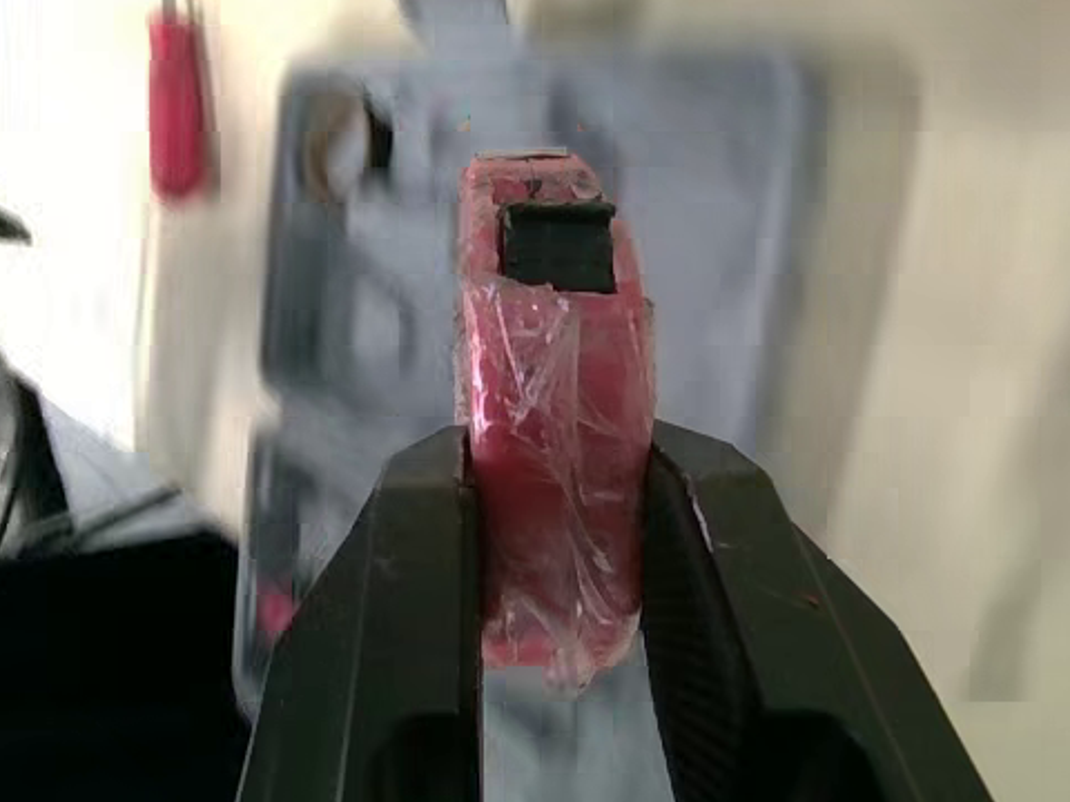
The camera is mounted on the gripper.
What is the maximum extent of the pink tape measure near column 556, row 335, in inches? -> 2.5 in
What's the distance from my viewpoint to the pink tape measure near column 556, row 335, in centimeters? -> 8.2 cm
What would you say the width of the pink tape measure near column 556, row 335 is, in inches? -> 0.7 in
